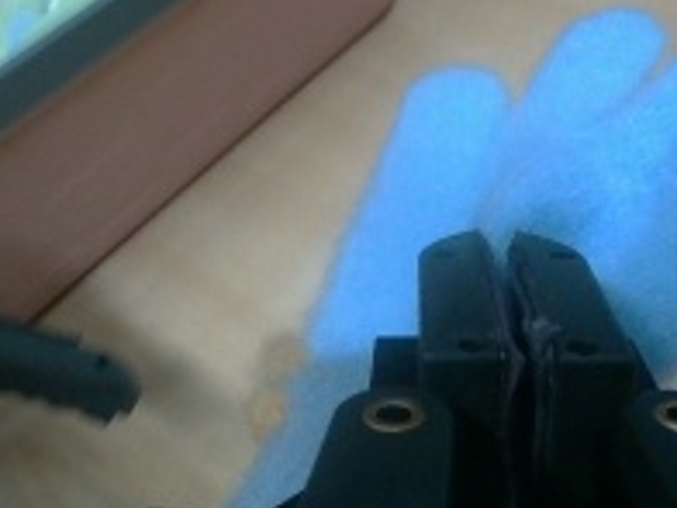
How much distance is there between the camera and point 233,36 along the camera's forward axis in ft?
0.916

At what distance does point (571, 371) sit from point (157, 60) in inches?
8.54

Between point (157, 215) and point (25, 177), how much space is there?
6.1 cm

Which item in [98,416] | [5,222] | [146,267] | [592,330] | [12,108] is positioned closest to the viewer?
[592,330]

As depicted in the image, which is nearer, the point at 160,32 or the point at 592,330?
the point at 592,330

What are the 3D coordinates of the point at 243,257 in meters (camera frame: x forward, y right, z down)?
(0.277, -0.033, 0.001)

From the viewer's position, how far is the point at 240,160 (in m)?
0.308

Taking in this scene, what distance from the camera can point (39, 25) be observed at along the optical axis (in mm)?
311

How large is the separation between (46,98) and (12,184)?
0.098 feet

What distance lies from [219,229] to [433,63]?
11.5 cm

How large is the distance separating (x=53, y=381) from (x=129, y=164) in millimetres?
103

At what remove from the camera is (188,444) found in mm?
238

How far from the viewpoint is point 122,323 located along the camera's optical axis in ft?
0.891

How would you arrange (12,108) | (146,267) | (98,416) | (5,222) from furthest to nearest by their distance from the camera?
(146,267)
(5,222)
(12,108)
(98,416)

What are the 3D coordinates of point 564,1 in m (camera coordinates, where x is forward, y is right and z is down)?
(0.325, 0.101, -0.112)

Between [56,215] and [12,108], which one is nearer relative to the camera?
[12,108]

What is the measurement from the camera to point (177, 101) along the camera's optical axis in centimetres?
27.6

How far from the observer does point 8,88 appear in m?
0.224

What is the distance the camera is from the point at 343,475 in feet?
0.212

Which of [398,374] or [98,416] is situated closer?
[398,374]

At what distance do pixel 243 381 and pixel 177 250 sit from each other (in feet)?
0.213

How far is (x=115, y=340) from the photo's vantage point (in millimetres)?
268

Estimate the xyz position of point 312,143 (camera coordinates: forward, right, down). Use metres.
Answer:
(0.305, -0.010, -0.044)
